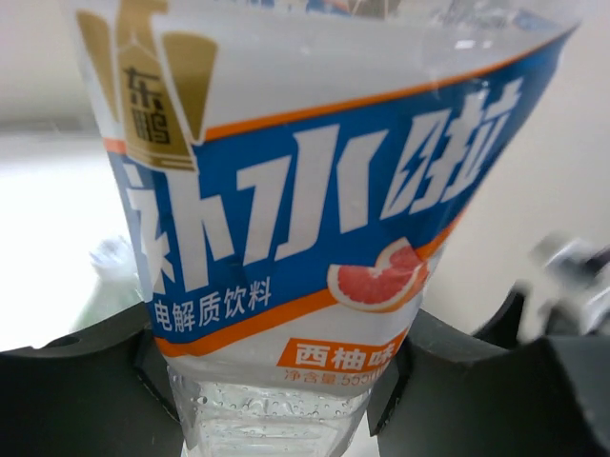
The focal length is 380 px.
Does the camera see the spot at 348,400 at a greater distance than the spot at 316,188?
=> Yes
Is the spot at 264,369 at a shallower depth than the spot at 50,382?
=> No
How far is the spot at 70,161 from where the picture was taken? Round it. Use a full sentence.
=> The camera sees the spot at 70,161 at a depth of 55 cm.
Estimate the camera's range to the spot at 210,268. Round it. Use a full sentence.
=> The picture puts the spot at 210,268 at a depth of 6 cm.
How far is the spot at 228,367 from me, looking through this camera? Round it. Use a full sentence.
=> The spot at 228,367 appears at a camera distance of 8 cm.
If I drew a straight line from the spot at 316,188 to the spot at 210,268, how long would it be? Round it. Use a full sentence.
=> The real-world distance between the spot at 316,188 and the spot at 210,268 is approximately 2 cm.
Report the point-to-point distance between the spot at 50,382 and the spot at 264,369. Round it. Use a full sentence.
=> A straight line from the spot at 50,382 to the spot at 264,369 would be 4 cm long.
